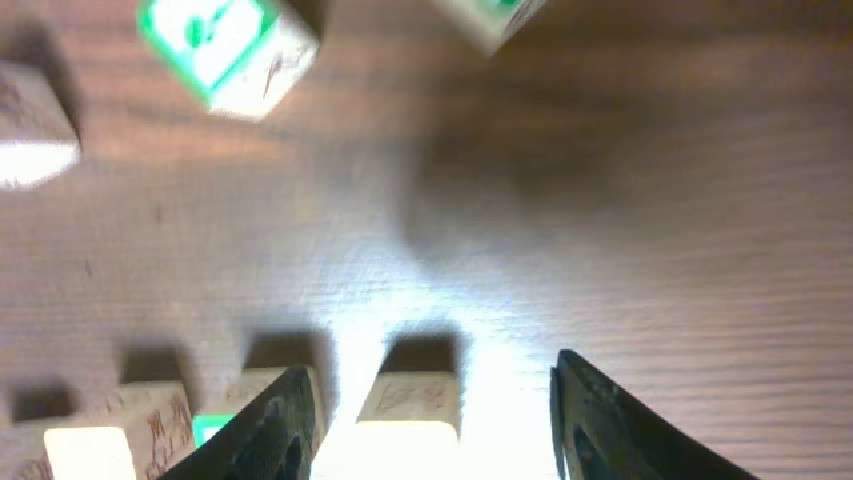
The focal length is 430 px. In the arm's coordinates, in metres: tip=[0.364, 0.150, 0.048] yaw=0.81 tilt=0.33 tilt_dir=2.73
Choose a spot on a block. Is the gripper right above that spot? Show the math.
Block: pixel (40, 146)
Where the gripper would land: (441, 321)
Offset right in the image ≈ -0.130 m
Offset up in the image ≈ 0.058 m
Image right, in the arm's axes = (cos(yaw), sin(yaw)) = (cos(0.81), sin(0.81)) = (0.689, 0.724)
Image up, in the arm's axes = (-sin(yaw), cos(yaw)) = (-0.724, 0.689)
Move = offset right × image right + offset up × image up = -0.130 × (0.689, 0.724) + 0.058 × (-0.724, 0.689) = (-0.132, -0.054) m
Goal = tip + move = (0.364, 0.150) + (-0.132, -0.054) = (0.232, 0.096) m
Length of the move = √((-0.132)² + (-0.054)²) = 0.143 m
Lined up (within 0.02 m)? 0.143 ≥ 0.02, so no
